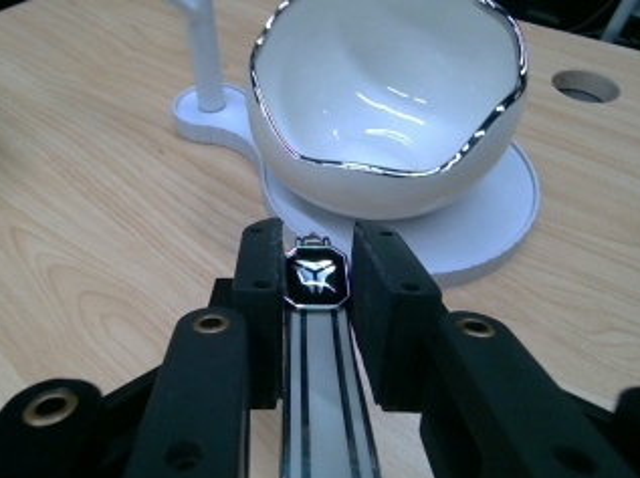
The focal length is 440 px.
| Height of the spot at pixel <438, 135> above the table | 3.7 cm. |
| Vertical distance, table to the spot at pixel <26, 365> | 0.0 cm. |
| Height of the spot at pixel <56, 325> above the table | 0.0 cm. |
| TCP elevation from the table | 10.7 cm. |
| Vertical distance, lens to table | 19.8 cm. |
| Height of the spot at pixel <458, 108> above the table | 5.3 cm. |
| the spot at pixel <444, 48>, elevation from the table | 7.7 cm. |
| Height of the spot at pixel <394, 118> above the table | 3.8 cm. |
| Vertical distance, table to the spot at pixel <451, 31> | 8.7 cm. |
